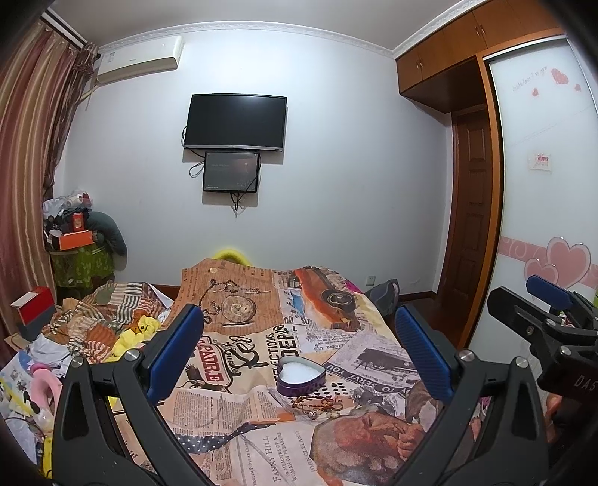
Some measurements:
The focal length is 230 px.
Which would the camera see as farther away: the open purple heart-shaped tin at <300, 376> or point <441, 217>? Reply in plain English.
Of the open purple heart-shaped tin at <300, 376> and point <441, 217>, the one sitting further away is point <441, 217>.
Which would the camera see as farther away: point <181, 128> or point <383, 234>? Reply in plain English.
Of point <181, 128> and point <383, 234>, the one sitting further away is point <383, 234>.
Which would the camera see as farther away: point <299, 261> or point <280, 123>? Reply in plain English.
Of point <299, 261> and point <280, 123>, the one sitting further away is point <299, 261>.
